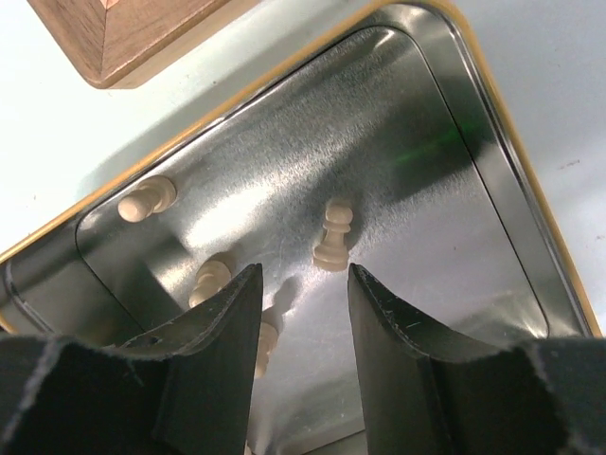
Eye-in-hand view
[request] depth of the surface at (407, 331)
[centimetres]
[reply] 8.1 centimetres.
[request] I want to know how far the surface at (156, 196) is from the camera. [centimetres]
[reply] 15.2 centimetres.
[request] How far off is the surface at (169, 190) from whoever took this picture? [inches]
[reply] 6.3 inches.
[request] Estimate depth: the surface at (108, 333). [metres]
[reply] 0.172 metres.
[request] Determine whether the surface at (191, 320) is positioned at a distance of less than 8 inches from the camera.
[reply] Yep.
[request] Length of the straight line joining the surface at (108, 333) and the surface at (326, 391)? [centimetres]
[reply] 11.5 centimetres.
